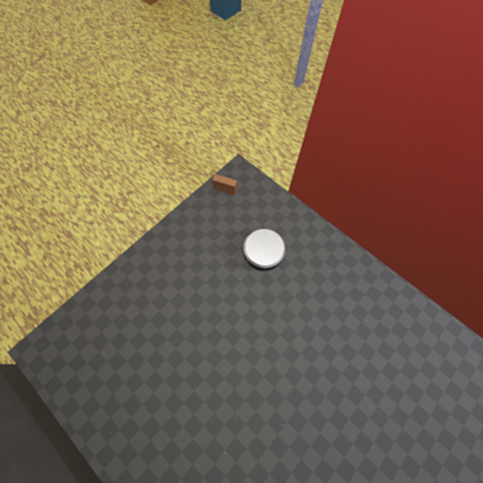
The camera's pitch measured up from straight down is 23°.
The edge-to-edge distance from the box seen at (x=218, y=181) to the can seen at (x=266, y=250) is 11.0 cm.
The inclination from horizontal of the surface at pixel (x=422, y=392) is 0°.
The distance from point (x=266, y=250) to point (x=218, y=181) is 18.9 cm.
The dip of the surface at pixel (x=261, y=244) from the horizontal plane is 0°.
